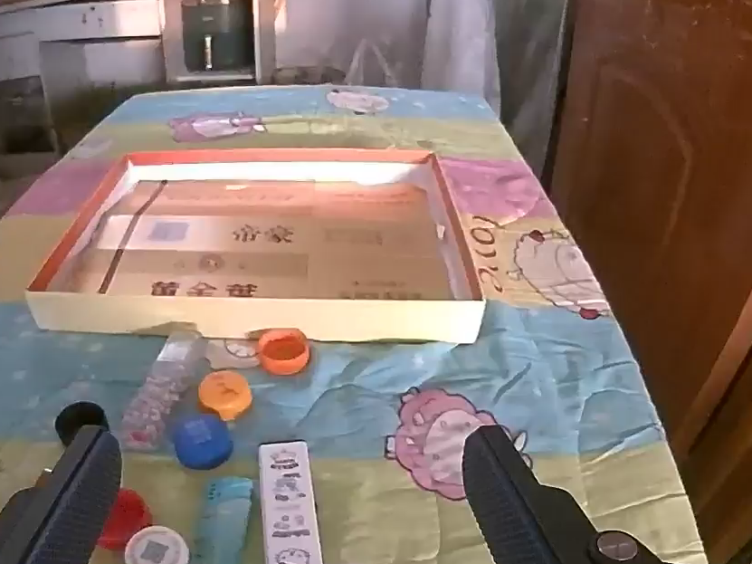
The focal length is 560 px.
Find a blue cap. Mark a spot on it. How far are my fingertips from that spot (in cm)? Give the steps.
Where the fingertips would meet: at (300, 438), depth ≈ 12.9 cm
Blue cap: at (203, 439), depth ≈ 27.2 cm
Forward = object depth - fingertip depth = 27.2 - 12.9 = 14.3 cm
Right of the fingertips ≈ -4.8 cm
Down from the fingertips ≈ 4.2 cm
Distance = √(forward² + right² + down²) = √(14.3² + (-4.8)² + 4.2²) = 15.7 cm
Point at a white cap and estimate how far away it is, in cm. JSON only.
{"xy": [157, 553], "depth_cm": 22.1}
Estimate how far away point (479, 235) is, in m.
0.447
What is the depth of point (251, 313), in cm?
33.9
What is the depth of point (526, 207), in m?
0.486
